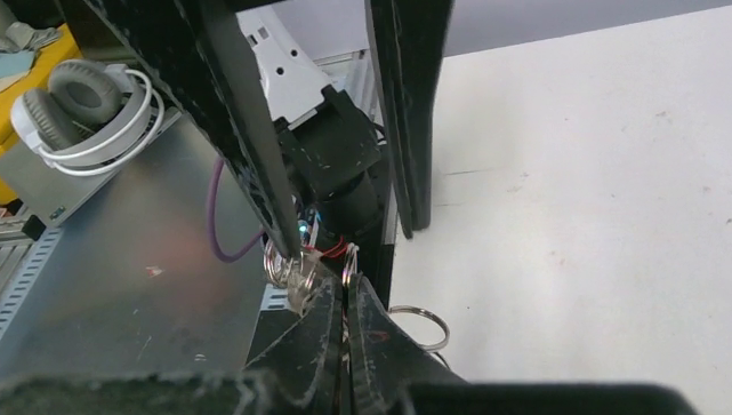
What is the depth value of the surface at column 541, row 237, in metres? The surface at column 541, row 237 sits about 0.43 metres away.
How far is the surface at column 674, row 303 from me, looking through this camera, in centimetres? 36 centimetres from the camera.
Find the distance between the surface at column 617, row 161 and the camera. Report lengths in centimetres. It's roughly 46 centimetres from the lens.
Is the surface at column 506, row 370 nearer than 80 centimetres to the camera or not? Yes.
